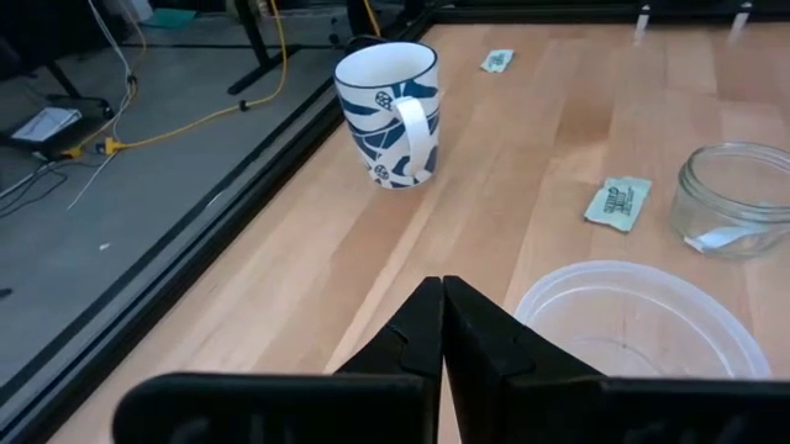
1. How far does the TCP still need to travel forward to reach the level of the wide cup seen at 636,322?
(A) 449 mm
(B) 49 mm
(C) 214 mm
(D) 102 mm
(D)
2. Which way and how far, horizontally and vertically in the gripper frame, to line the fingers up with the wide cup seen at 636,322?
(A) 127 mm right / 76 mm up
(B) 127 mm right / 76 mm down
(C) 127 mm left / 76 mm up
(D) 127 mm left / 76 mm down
(B)
